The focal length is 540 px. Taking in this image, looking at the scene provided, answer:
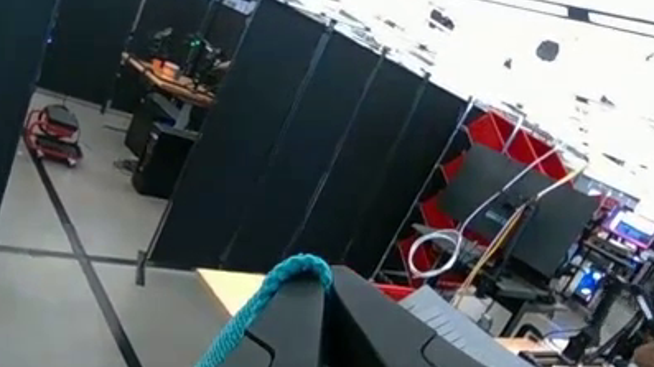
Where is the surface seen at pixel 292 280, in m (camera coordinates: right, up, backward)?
(-0.006, -0.017, -0.094)

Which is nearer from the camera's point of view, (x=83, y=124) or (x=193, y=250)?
(x=193, y=250)

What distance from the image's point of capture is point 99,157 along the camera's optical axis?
4.970 meters

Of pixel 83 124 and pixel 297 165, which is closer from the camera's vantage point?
pixel 297 165

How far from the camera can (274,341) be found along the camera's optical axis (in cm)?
7.0

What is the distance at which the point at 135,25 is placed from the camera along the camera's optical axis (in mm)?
5455

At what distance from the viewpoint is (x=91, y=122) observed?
577.1 centimetres

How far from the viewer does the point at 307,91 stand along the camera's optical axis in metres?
3.317

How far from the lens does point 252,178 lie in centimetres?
337.3

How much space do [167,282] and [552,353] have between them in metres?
2.212

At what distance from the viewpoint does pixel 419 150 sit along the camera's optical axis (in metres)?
3.934

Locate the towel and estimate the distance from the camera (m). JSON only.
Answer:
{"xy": [277, 285], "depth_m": 0.092}

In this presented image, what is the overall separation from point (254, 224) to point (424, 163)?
1.345 meters

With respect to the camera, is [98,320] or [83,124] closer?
[98,320]

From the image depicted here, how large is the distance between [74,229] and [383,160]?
215.4 cm

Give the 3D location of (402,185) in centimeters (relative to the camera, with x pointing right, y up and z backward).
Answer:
(54.1, -1.5, -399.1)

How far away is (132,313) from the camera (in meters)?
2.837

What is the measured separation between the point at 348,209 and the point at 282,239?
1.713ft
